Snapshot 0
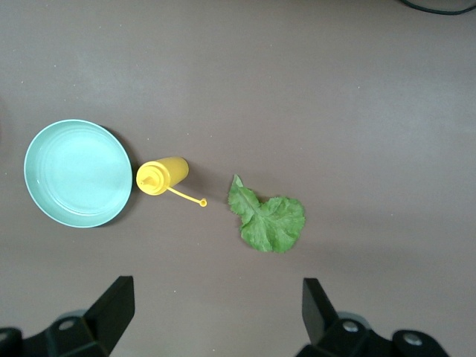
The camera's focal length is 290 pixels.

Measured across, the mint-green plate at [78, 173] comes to 20.1 centimeters.
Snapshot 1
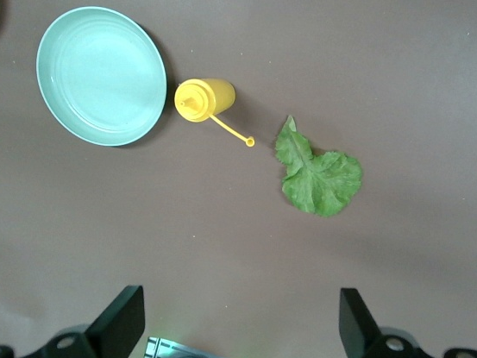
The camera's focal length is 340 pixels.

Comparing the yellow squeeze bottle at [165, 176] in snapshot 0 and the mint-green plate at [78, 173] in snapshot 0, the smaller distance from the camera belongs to the yellow squeeze bottle.
